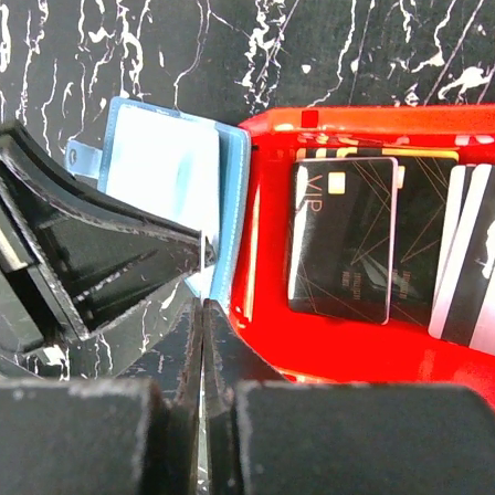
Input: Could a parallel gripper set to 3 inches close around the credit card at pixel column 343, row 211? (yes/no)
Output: yes
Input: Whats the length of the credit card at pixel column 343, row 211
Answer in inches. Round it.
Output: 3
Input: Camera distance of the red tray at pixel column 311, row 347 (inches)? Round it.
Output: 9
